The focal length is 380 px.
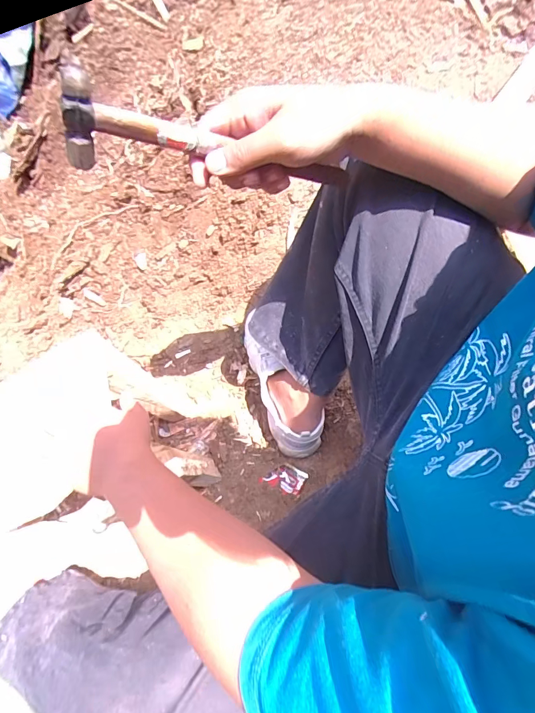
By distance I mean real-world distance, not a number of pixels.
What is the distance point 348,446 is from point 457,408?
0.350m

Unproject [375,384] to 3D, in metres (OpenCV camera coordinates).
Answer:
(0.126, 0.032, 0.442)

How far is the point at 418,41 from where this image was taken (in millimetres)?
802

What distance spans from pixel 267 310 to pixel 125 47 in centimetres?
88.0

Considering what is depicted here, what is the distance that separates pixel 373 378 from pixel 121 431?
11.40 inches

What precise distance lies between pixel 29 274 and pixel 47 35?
2.317ft

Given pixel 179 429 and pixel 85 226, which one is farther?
pixel 85 226

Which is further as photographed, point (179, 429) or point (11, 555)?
point (11, 555)

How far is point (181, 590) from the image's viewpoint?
254mm

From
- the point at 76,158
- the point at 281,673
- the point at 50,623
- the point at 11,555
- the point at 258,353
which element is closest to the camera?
the point at 281,673

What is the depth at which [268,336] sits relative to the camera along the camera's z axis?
570 millimetres

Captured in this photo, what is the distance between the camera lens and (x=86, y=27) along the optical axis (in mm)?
953

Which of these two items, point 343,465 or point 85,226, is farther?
point 85,226

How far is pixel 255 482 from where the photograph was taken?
0.668 meters

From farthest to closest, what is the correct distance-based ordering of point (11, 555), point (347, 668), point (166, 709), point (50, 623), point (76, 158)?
point (11, 555) > point (50, 623) > point (166, 709) > point (76, 158) > point (347, 668)

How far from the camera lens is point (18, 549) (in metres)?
0.817

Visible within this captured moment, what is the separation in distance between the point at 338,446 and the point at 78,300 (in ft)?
2.042

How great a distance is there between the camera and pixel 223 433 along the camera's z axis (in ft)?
2.364

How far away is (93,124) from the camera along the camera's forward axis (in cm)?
26.4

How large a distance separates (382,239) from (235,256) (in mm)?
430

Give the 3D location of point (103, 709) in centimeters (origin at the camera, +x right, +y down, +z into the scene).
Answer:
(-14.4, 31.0, 33.0)

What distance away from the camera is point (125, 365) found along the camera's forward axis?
31.08 inches

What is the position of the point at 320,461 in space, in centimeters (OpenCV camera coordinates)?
(9.3, 18.2, 65.7)
